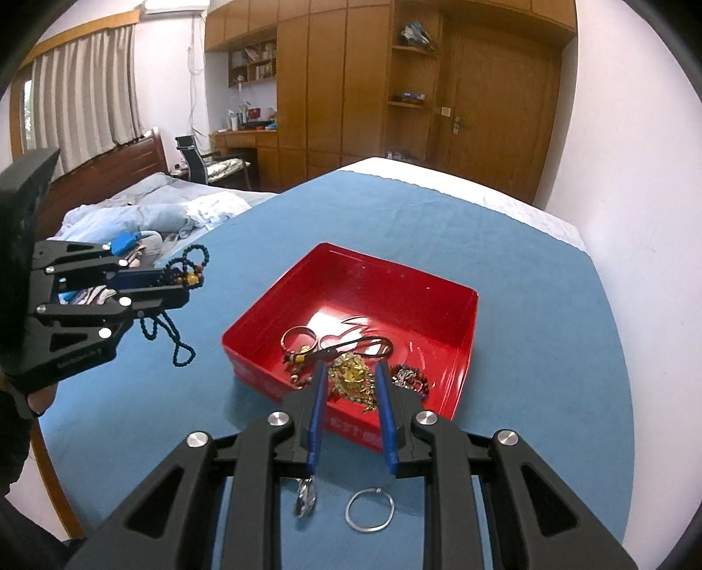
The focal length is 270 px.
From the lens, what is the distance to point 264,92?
7.962 ft

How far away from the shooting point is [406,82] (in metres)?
1.642

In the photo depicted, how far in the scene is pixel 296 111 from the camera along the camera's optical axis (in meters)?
1.969

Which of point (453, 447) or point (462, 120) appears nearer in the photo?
point (453, 447)

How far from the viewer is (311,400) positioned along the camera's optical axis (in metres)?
0.088

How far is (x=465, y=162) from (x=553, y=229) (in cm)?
178.6

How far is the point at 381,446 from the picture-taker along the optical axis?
0.233m

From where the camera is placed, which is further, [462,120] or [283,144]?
[283,144]

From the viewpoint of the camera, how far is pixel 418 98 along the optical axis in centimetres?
158.5

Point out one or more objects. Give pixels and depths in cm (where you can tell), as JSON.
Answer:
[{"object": "red tray", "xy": [469, 324]}, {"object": "silver ring", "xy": [299, 339]}, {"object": "gold pendant", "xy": [351, 374], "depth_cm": 11.8}]

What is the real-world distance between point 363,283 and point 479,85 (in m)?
2.453

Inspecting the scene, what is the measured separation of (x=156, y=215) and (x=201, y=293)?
1.130 metres

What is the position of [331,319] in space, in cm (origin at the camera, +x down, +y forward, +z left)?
(3.0, 38.5, 2.9)

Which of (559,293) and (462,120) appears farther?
(462,120)

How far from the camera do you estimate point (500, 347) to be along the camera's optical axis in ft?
1.175

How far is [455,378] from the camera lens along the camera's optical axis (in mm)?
282

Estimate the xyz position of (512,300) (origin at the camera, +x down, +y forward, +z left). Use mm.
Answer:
(2, 440, -303)

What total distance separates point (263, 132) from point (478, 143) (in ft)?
6.879
